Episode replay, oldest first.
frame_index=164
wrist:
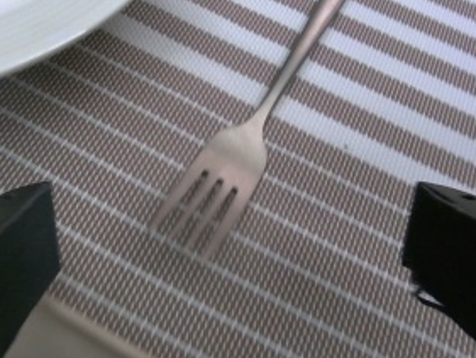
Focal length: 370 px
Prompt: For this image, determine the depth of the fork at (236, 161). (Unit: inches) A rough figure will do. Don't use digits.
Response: Five inches

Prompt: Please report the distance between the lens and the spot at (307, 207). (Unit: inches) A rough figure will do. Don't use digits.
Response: Five inches

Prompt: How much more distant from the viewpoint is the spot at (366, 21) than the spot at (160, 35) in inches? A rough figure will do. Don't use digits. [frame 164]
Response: One inch

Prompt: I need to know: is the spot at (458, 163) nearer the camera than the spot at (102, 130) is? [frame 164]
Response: No

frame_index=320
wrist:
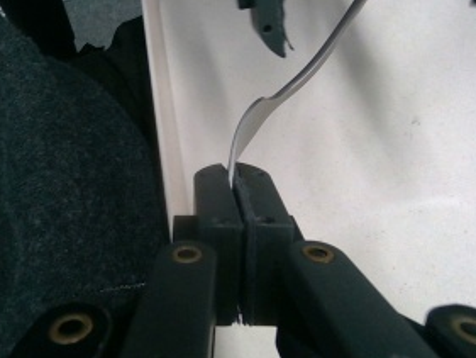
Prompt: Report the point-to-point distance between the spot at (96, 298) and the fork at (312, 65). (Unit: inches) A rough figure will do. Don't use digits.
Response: Seven inches

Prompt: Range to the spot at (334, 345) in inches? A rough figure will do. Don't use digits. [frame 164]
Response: Five inches

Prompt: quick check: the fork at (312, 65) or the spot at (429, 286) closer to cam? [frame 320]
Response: The spot at (429, 286)

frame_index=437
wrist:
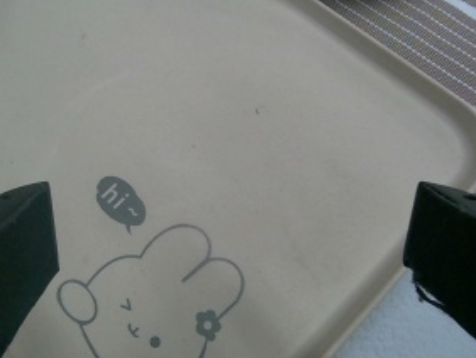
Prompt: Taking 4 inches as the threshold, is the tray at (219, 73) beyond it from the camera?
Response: Yes

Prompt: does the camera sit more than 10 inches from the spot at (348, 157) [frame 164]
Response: No

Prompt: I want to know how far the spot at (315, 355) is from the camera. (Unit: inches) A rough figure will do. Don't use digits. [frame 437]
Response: Six inches

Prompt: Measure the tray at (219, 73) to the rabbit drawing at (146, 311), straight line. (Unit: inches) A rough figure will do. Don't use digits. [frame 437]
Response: Six inches

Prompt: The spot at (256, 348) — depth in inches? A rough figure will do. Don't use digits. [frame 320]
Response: Seven inches

